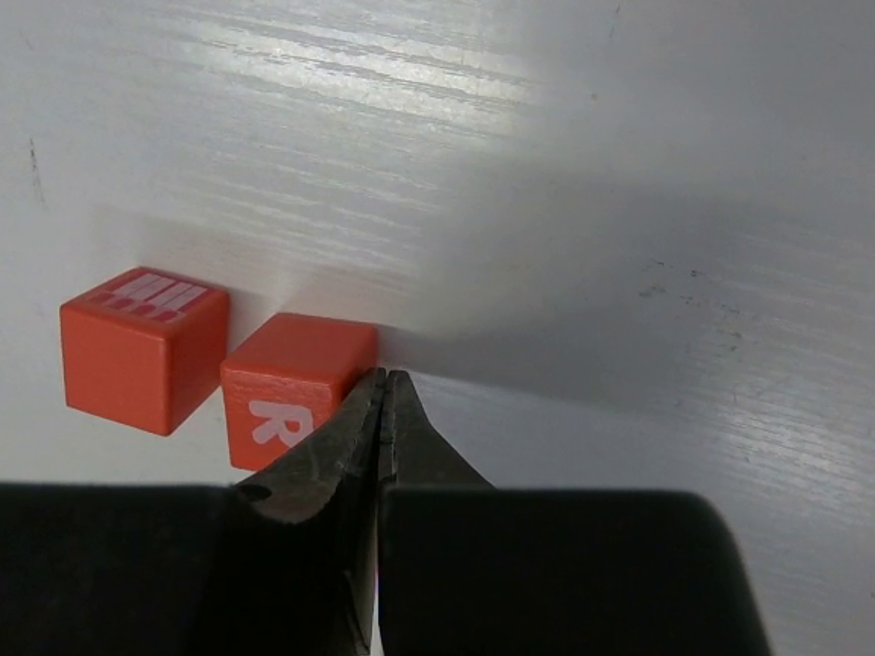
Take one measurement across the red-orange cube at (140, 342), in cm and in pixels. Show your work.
Real size ≈ 4.1 cm
Endpoints: (120, 423), (158, 271)
Size in pixels = √((158 − 120)² + (423 − 271)²) = 157 px
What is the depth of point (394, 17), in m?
0.126
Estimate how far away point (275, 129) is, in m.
0.141
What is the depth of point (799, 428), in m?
0.140
